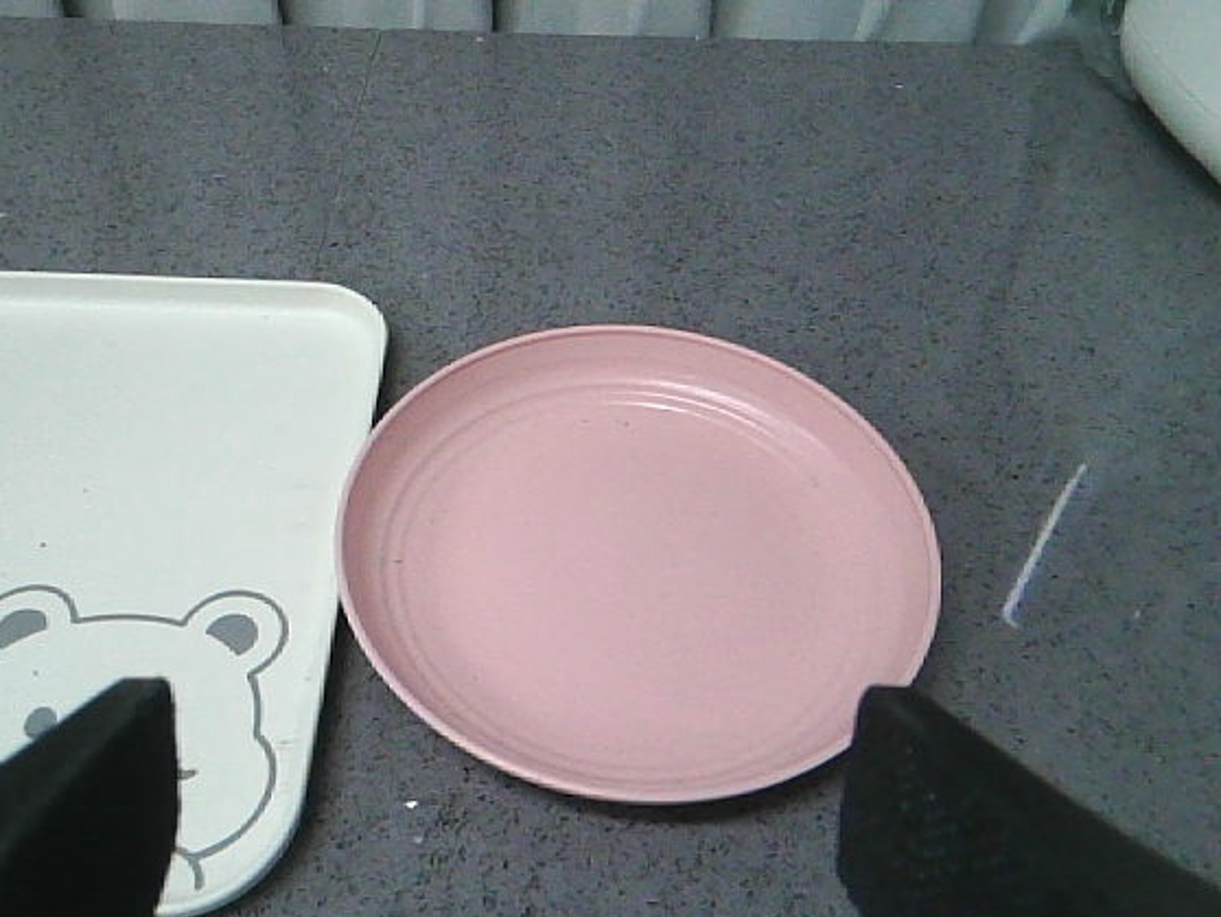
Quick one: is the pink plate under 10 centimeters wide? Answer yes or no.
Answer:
No.
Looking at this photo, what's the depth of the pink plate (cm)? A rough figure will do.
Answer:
The range from the camera to the pink plate is 38 centimeters.
